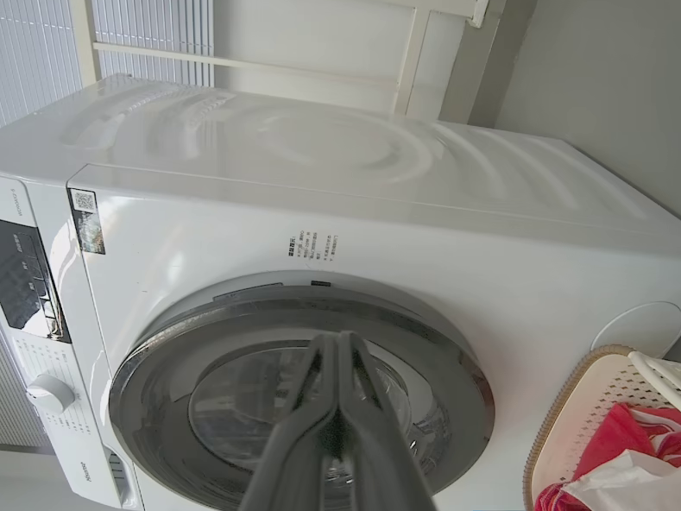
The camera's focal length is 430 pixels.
the spot at pixel (32,299) distance from viewpoint - 44.1 centimetres
farthest of the spot at pixel (20,329) and the spot at pixel (428,25) - the spot at pixel (428,25)
closest to lens, the spot at pixel (318,15) or the spot at pixel (597,425) - the spot at pixel (597,425)
the spot at pixel (40,171) depth (from camera) - 37.8 centimetres
viewer distance to the spot at pixel (500,50) - 94.3 centimetres
Distance (the spot at pixel (318,15), the spot at pixel (40,171)) - 84.7 centimetres
